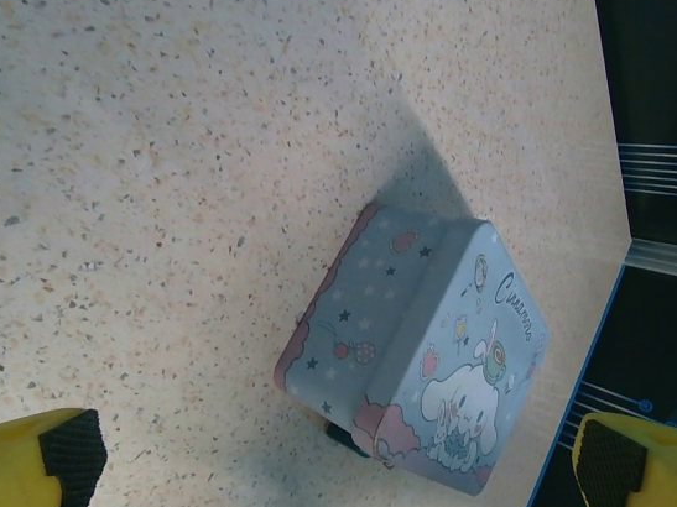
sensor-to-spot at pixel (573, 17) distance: 45 cm
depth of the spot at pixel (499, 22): 36 cm
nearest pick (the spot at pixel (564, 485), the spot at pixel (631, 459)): The spot at pixel (631, 459)
